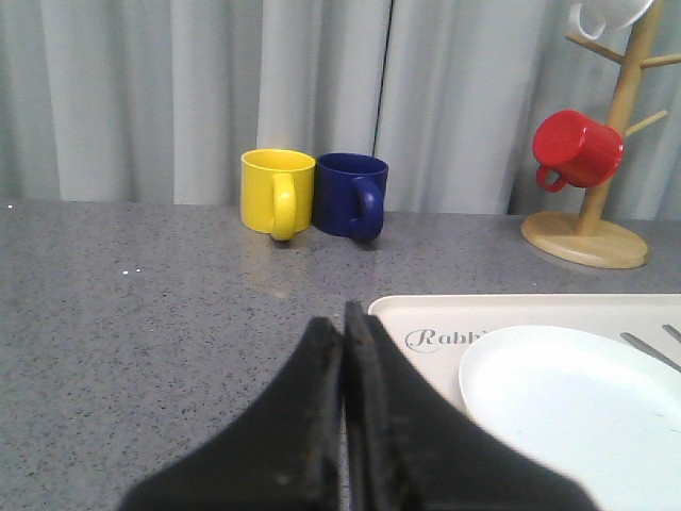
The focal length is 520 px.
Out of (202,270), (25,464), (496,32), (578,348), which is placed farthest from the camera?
(496,32)

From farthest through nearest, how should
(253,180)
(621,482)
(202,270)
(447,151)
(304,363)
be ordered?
(447,151), (253,180), (202,270), (621,482), (304,363)

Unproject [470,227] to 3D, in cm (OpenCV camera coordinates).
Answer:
(17.1, -0.6, 68.9)

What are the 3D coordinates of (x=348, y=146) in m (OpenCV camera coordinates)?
(0.009, -0.111, 0.676)

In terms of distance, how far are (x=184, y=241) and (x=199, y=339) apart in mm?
186

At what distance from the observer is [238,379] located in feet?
1.24

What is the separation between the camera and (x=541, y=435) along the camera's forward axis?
352 millimetres

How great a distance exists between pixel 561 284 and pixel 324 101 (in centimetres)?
35.8

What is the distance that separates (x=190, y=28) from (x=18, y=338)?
0.37m

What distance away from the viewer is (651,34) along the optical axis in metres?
0.57

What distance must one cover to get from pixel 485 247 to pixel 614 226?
205 mm

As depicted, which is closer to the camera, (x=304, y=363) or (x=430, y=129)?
(x=304, y=363)

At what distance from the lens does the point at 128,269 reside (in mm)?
507

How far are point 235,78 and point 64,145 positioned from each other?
217 mm

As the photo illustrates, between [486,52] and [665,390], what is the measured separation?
1.412ft

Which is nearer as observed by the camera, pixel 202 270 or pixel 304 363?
pixel 304 363

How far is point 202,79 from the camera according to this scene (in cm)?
61.6

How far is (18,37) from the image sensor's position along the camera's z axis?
599mm

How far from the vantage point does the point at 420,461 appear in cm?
6.2

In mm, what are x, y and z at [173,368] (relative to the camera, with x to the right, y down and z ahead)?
(-122, 100, 382)

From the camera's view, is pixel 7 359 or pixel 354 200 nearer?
pixel 7 359

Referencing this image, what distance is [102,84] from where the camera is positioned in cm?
61.1

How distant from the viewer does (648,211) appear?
77.5 cm
